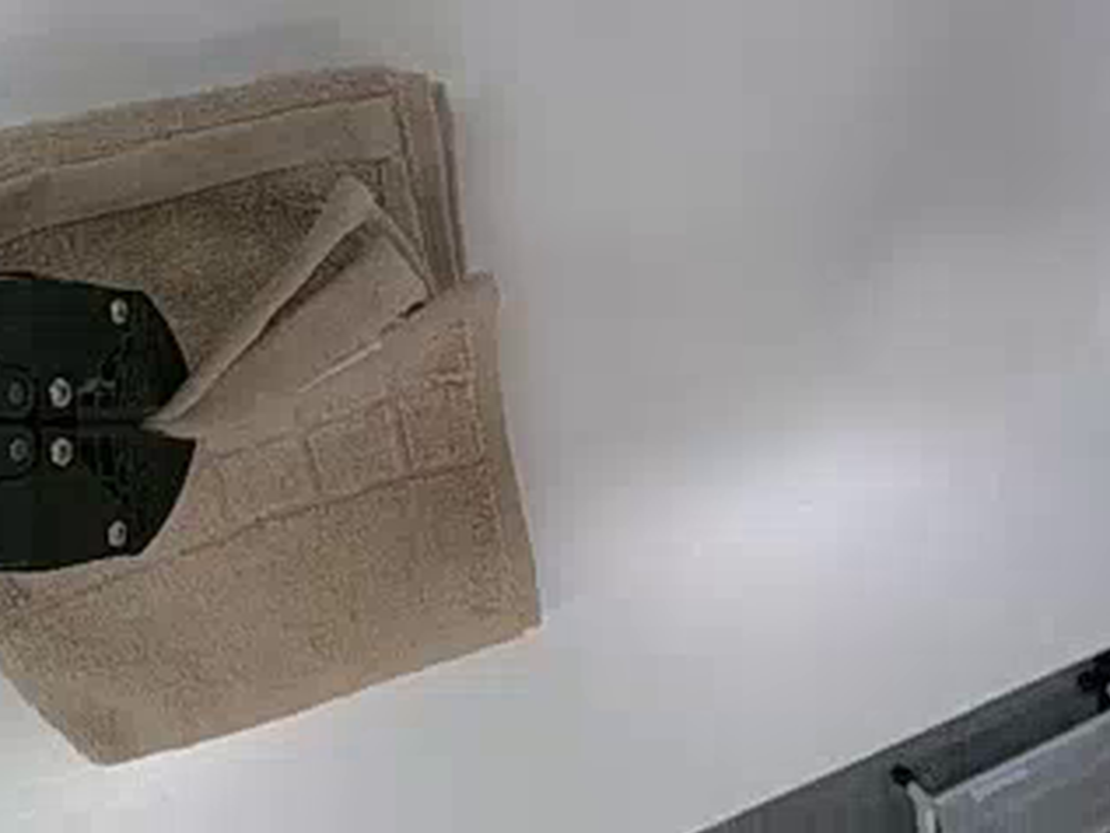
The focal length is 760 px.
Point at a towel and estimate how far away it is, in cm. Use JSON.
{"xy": [250, 201], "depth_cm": 24.1}
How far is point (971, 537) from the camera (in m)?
0.386
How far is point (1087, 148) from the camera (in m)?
0.330
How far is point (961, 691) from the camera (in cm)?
41.7
